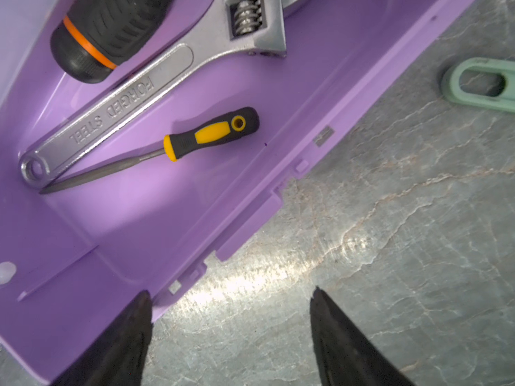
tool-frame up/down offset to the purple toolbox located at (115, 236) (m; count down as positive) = 0.031
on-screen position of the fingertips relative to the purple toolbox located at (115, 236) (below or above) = below
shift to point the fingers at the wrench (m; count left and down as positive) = -0.005, -0.099
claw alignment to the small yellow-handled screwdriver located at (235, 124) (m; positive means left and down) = -0.003, -0.051
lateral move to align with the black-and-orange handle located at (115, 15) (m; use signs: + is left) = 0.056
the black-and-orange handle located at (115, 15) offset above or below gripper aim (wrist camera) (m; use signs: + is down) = -0.102
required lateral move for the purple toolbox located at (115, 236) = left
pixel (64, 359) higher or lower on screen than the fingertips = lower
